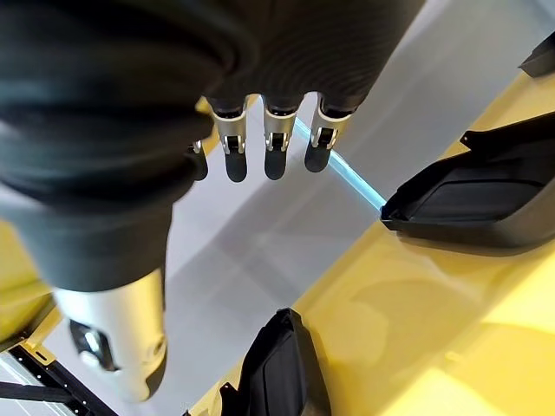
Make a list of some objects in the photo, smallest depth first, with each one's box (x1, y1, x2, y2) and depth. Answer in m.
- black plastic part: [304, 142, 330, 172], 0.170 m
- black plastic part: [186, 147, 208, 181], 0.174 m
- black plastic part: [264, 149, 287, 180], 0.180 m
- black plastic part: [225, 152, 247, 183], 0.183 m
- black plastic part: [381, 113, 555, 250], 0.228 m
- black plastic part: [220, 309, 331, 416], 0.290 m
- black plastic part: [519, 32, 555, 78], 0.327 m
- black plastic part: [8, 346, 117, 416], 0.473 m

